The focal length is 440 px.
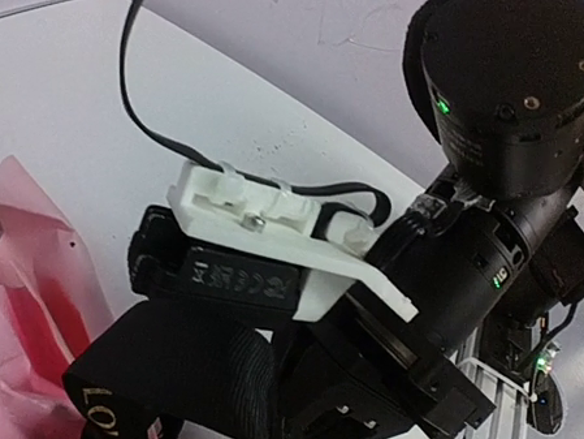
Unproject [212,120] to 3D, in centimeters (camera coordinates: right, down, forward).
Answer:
(-9.3, -11.6, 50.7)

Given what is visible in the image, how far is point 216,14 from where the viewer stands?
2.113 feet

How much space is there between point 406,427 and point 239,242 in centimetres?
11.5

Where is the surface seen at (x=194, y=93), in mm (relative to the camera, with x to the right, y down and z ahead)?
(-122, -158, 531)

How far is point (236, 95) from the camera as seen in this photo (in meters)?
0.56

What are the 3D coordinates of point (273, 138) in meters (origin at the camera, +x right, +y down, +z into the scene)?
(-0.022, -0.098, 0.534)

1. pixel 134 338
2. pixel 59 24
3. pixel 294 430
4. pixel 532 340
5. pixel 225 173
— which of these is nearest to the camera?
pixel 294 430

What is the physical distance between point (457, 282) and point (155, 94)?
43.9cm

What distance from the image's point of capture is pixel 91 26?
1.791ft

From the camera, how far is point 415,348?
5.46 inches

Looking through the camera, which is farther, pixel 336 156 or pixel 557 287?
pixel 336 156

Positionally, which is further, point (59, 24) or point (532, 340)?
point (59, 24)

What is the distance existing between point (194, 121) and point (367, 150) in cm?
25.0

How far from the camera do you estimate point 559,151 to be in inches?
4.53

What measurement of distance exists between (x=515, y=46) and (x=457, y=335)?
0.360ft

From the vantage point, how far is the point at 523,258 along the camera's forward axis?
0.17m

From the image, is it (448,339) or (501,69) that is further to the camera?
(448,339)

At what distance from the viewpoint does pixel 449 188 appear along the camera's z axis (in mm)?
177

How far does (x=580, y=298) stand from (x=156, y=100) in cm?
51.8

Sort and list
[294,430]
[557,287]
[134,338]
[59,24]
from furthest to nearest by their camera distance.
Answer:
[59,24]
[557,287]
[134,338]
[294,430]

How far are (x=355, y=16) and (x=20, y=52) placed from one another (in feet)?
1.46

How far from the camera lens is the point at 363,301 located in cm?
15.8

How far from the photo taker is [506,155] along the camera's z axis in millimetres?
118
